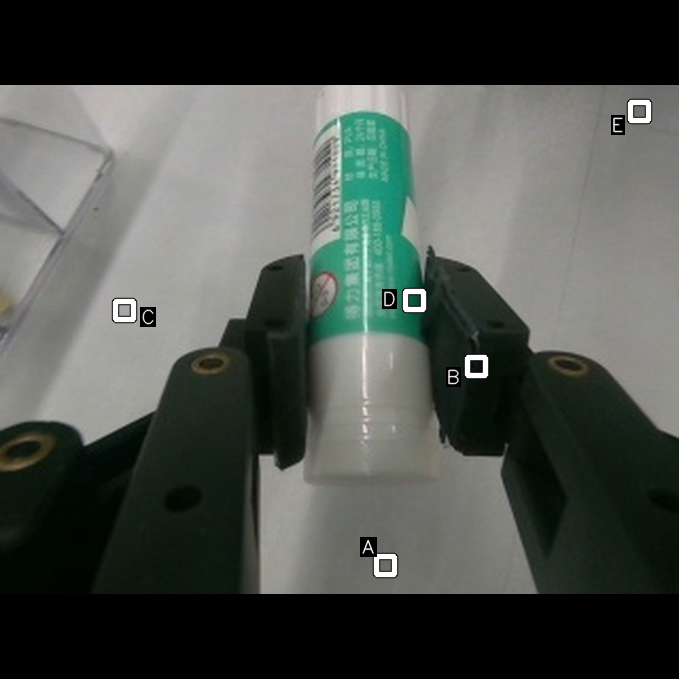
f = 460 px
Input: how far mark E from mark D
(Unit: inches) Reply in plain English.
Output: From mark E to mark D it is 7.1 in.
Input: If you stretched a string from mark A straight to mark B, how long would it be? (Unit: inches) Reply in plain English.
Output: The Euclidean distance from mark A to mark B measures 3.7 in.
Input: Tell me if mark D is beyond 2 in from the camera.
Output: yes
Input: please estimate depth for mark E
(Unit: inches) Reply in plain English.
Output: Mark E lies at roughly 7.6 in from the camera.
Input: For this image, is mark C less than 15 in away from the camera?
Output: yes
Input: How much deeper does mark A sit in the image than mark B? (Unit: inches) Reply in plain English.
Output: Taking mark B as the reference, mark A is farther away by 2.6 in.
